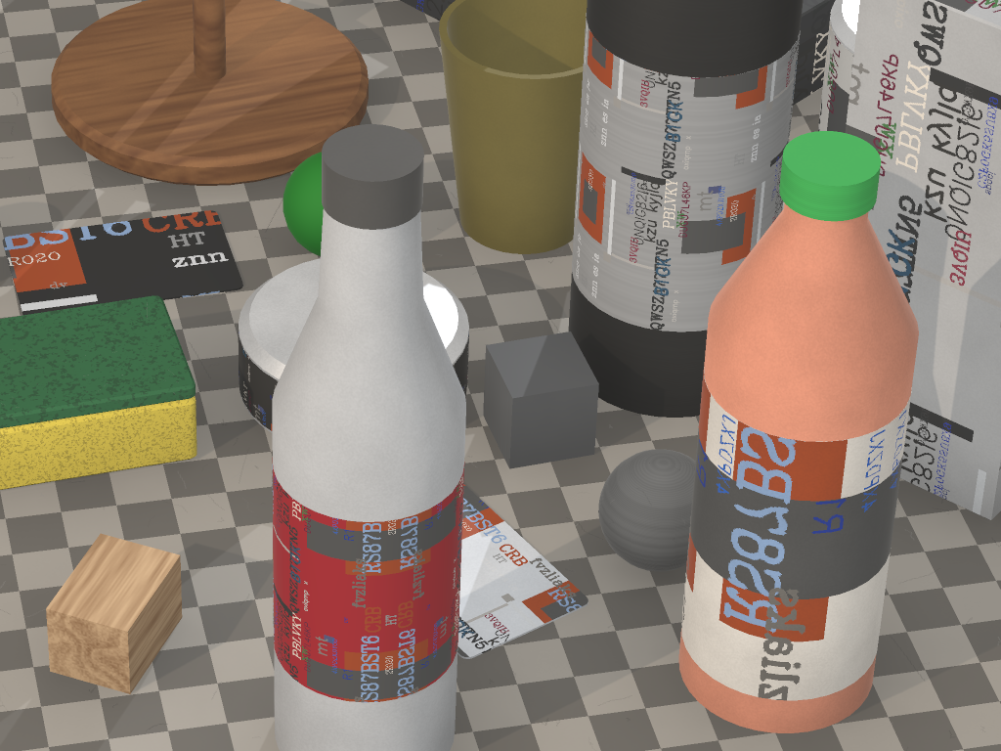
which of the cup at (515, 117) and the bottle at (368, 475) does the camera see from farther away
The cup.
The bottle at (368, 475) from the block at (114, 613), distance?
0.14 metres.
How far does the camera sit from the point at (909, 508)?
1.28 metres.
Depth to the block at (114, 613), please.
1.17 metres.
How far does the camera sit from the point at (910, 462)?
1.28 metres.
